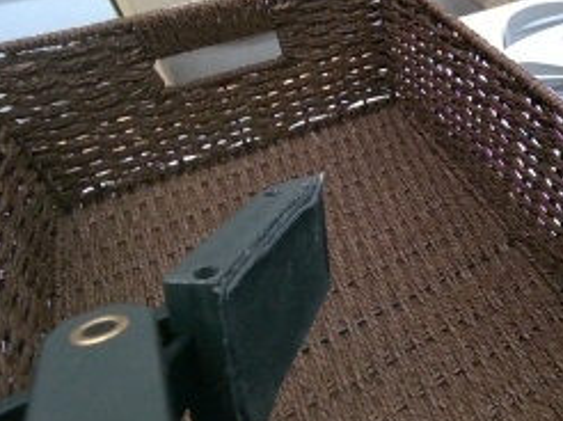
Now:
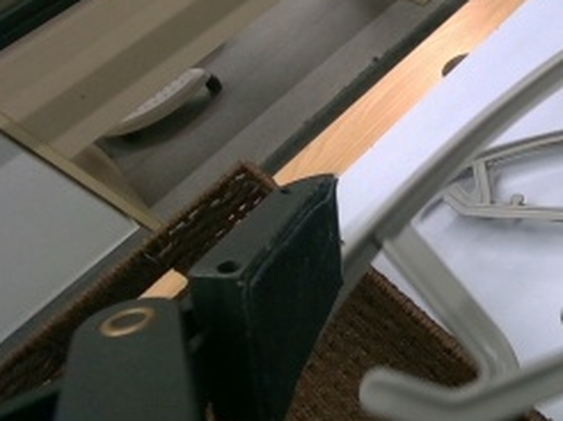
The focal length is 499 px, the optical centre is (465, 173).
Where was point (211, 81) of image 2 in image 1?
hidden
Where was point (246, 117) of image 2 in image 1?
hidden
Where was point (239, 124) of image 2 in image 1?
hidden
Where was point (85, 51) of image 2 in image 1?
out of view
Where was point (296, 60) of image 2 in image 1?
hidden
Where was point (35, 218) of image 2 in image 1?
hidden
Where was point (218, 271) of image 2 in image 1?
on the gripper
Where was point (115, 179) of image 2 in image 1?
hidden
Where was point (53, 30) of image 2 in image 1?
out of view
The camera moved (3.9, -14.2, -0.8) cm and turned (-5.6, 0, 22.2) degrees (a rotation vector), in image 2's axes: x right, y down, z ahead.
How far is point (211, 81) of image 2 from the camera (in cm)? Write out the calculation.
Match in image 1: hidden, so can't triangulate
Depth ~ 180.8 cm
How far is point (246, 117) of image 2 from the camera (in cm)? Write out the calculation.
Match in image 1: hidden, so can't triangulate
Depth ~ 168.5 cm
